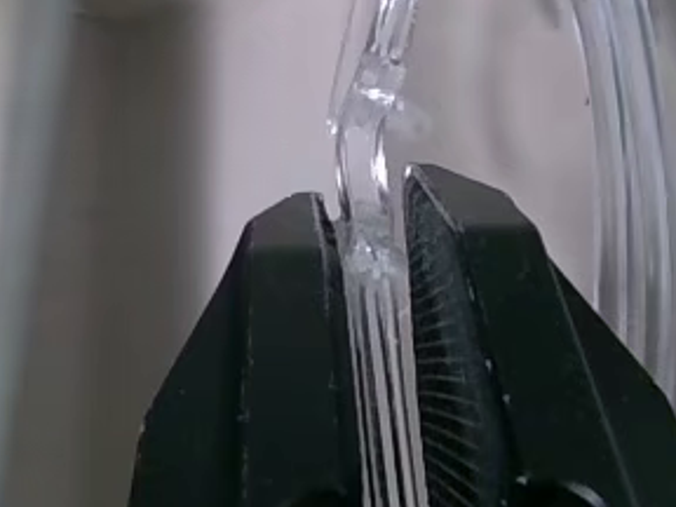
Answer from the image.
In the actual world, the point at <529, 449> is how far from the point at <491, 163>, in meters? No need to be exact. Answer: ~0.10 meters.
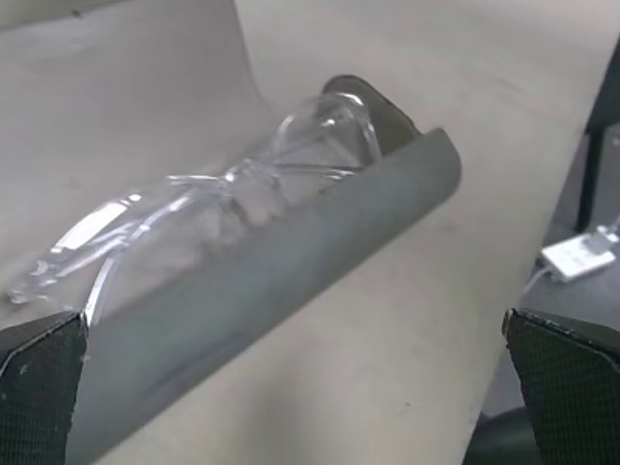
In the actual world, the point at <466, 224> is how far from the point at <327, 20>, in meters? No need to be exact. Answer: ~0.14 meters.
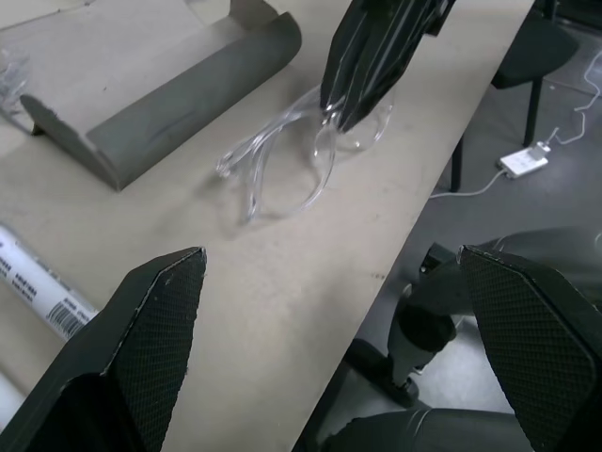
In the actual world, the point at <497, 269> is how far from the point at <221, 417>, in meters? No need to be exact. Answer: ~0.10 meters.
